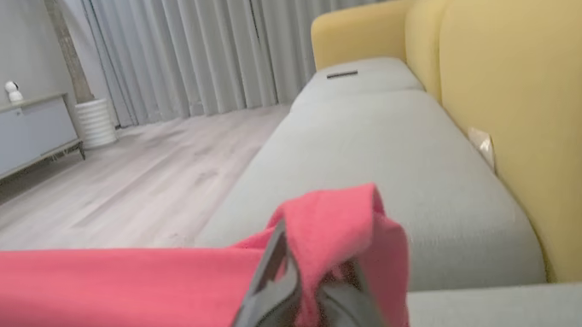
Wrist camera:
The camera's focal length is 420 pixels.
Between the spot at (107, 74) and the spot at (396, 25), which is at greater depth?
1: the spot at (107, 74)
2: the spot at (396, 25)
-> 1
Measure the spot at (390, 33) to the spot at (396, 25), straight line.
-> 0.2 feet
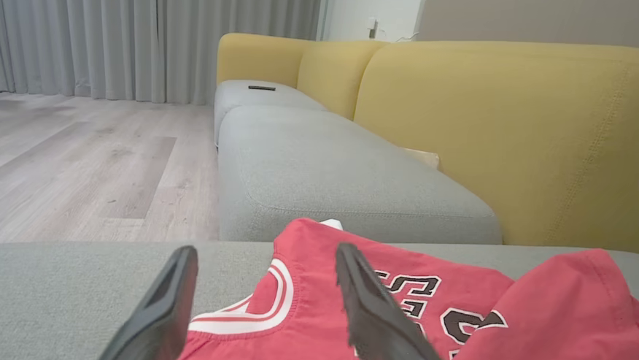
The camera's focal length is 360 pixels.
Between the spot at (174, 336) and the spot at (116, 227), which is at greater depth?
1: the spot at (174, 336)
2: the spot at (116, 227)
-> 2
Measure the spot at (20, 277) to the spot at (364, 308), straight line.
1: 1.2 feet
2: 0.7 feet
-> 1
